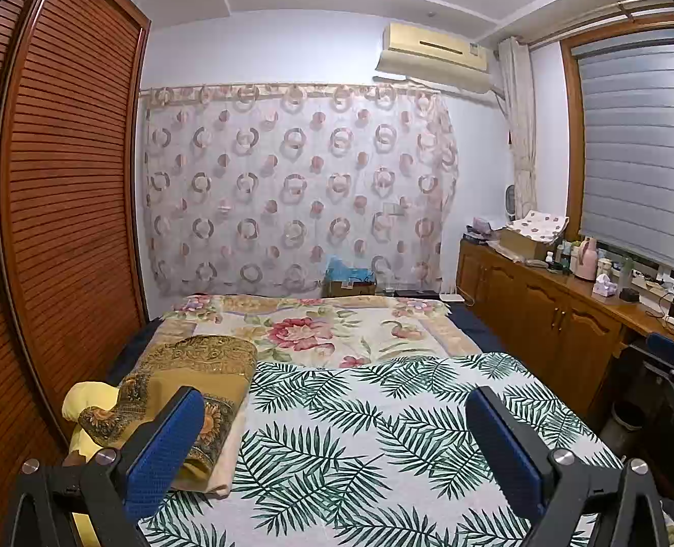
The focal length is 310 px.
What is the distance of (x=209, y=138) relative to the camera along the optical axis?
1.880m

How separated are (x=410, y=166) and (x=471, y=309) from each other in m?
1.110

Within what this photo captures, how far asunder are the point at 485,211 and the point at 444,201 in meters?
0.373

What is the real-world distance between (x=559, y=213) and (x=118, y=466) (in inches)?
89.51

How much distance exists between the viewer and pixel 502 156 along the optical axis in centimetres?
213.4

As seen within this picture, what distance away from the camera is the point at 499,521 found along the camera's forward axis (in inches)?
9.18

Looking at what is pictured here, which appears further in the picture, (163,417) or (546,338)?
(546,338)

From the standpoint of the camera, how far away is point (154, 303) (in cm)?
211.6

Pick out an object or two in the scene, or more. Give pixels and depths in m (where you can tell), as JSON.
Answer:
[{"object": "wooden sideboard", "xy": [546, 307], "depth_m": 1.390}, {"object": "slatted wooden wardrobe", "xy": [36, 215]}, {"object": "palm-leaf sheet", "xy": [363, 444], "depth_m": 0.367}, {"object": "curtain", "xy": [291, 190], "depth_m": 2.055}, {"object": "floral blanket", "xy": [322, 327], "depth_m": 1.278}]

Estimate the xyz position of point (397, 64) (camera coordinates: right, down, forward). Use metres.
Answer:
(0.410, -1.428, 1.782)

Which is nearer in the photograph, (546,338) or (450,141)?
(546,338)

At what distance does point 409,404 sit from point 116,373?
0.884 meters

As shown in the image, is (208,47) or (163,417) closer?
(163,417)

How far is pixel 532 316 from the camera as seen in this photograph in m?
1.504

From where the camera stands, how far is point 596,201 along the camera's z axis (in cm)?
141.9

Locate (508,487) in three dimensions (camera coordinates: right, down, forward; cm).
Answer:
(5.2, 6.2, 6.8)

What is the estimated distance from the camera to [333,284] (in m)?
2.082

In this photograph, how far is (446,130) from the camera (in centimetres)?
204.3
